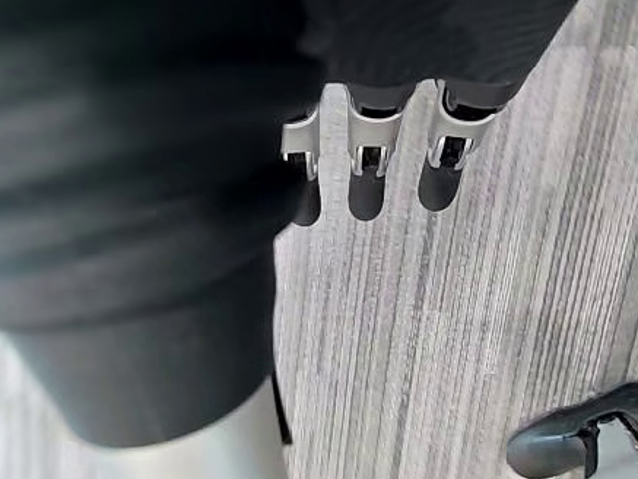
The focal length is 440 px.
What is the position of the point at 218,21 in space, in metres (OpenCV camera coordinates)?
(-0.011, -0.025, 0.052)

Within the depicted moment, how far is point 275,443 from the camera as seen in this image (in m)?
0.09

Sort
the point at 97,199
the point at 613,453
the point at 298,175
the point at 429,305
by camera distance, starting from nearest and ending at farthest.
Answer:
the point at 97,199
the point at 298,175
the point at 613,453
the point at 429,305

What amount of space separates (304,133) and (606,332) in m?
0.55

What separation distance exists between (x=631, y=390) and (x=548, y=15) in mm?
590

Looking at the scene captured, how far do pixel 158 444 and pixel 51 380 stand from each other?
0.068 feet

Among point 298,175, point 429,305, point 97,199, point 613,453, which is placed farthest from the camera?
point 429,305

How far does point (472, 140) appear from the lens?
0.15 metres

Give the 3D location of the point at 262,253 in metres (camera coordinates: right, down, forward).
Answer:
(-0.009, 0.002, 0.070)

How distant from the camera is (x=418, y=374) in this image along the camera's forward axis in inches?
24.94

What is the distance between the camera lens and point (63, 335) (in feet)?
0.20

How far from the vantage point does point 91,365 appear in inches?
2.61

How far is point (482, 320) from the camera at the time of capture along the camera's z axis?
0.58 meters

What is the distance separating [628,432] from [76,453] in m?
1.12

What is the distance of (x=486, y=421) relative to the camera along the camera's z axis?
1.972ft

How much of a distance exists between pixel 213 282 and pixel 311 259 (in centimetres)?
61.9

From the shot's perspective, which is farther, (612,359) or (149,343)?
(612,359)

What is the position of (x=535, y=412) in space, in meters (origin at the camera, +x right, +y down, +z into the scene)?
(0.285, 0.228, 0.574)

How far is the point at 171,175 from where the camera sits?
54mm

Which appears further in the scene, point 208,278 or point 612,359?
point 612,359

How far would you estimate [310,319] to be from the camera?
0.70 m

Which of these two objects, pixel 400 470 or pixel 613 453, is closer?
pixel 613 453

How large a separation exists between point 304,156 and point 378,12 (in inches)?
2.72
